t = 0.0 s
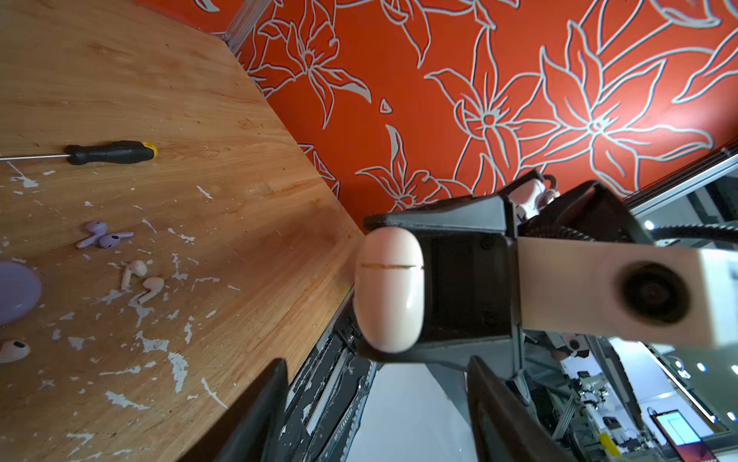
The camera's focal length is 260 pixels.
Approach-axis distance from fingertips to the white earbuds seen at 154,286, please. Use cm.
17.1cm
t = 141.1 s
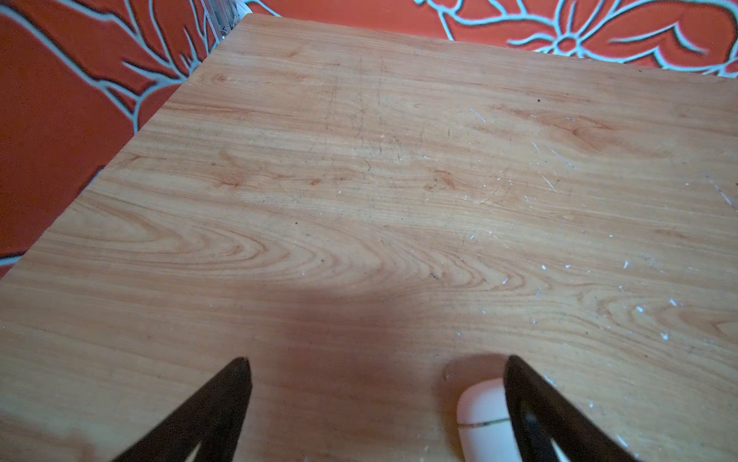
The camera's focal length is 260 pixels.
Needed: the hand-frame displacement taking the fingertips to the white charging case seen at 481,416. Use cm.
5.2cm right, 4.6cm down and 1.0cm forward
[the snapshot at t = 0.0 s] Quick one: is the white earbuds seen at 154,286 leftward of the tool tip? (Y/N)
Y
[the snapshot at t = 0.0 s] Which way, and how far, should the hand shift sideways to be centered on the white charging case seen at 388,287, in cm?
0.6cm right
